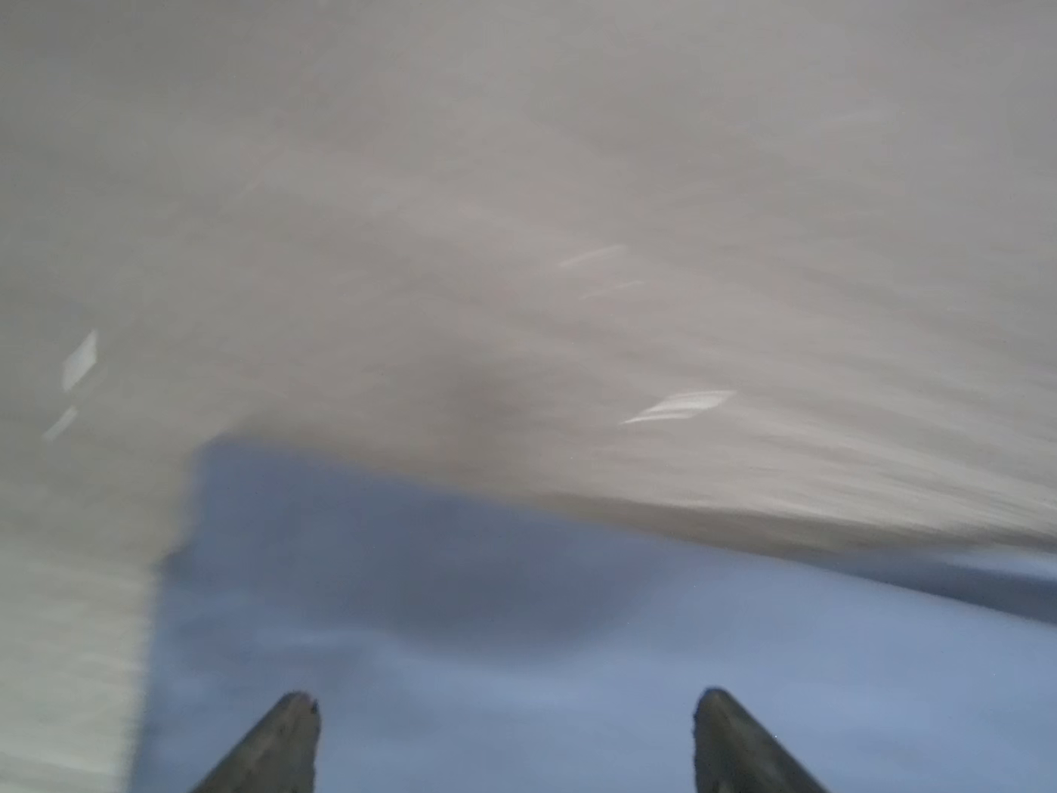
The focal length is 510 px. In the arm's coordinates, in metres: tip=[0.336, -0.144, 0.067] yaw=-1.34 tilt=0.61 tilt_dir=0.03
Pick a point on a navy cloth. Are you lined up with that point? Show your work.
Navy cloth: pixel (505, 647)
Spot straight below the gripper: (462, 648)
Error right in the picture ≈ 0.012 m
Error up in the picture ≈ 0.000 m
Picture right, in the arm's axes = (cos(yaw), sin(yaw)) = (cos(-1.34), sin(-1.34)) = (0.229, -0.973)
Picture up, in the arm's axes = (-sin(yaw), cos(yaw)) = (0.973, 0.229)
Move = error right × picture right + error up × picture up = 0.012 × (0.229, -0.973) + 0.000 × (0.973, 0.229) = (0.003, -0.012) m
Goal = tip + move = (0.336, -0.144) + (0.003, -0.012) = (0.339, -0.156) m
Length of the move = √(0.003² + (-0.012)²) = 0.012 m
Lined up (within 0.02 m)? 0.012 < 0.02, so yes
